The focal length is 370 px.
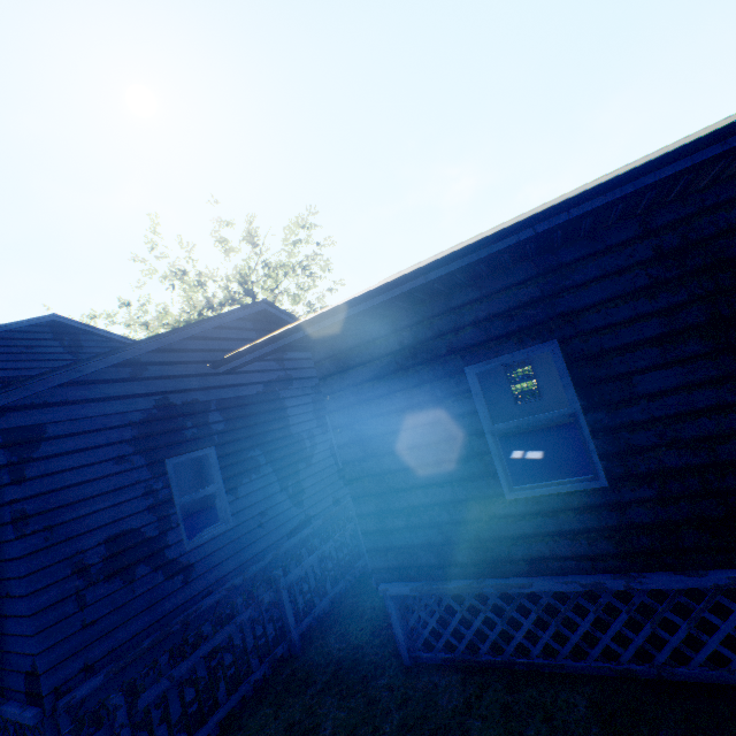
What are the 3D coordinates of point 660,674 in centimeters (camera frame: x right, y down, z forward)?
(295, 308, 370)

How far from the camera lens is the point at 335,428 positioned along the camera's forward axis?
209 inches

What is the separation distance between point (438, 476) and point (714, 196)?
12.8ft

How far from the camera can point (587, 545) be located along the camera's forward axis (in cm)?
390

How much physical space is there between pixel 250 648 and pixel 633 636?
4.87m

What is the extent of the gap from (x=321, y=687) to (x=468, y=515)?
10.5 feet

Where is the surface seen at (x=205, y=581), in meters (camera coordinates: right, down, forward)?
(-2.85, 3.73, 6.44)

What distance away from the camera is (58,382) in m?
5.03

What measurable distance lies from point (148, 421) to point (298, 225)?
26924 mm

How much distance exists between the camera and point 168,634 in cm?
561

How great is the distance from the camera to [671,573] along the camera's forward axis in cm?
355

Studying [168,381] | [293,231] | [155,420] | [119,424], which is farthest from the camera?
[293,231]

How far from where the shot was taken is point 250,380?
28.8ft

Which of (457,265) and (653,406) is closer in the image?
(457,265)

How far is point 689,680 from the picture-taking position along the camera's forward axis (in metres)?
3.60

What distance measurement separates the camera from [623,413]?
3703 mm

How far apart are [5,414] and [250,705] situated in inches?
202

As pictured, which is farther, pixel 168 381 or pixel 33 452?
pixel 168 381

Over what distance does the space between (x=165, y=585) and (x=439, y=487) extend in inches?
188

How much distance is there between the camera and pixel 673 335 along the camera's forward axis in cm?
350

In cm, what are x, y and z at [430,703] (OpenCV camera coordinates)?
(72, 385, 423)

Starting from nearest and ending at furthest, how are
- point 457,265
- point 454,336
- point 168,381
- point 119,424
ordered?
1. point 457,265
2. point 454,336
3. point 119,424
4. point 168,381

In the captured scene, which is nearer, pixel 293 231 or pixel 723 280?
pixel 723 280
